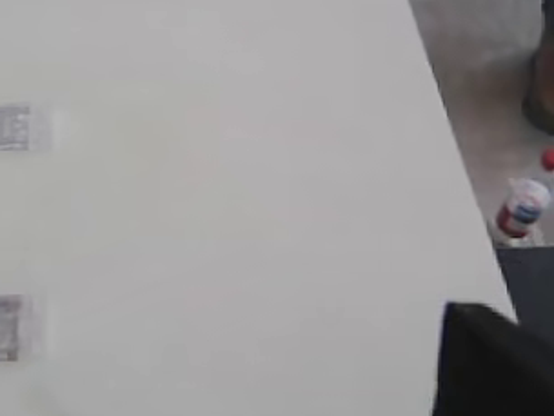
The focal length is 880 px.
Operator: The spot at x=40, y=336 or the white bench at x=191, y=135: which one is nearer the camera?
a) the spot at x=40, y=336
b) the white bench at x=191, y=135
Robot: a
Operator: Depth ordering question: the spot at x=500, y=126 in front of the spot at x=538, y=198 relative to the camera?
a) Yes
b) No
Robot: b
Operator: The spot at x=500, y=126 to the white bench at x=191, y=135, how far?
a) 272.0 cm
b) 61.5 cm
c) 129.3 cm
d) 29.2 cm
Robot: c
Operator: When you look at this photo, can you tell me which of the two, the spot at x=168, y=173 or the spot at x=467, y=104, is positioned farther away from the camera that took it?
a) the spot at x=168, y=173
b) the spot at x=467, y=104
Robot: b
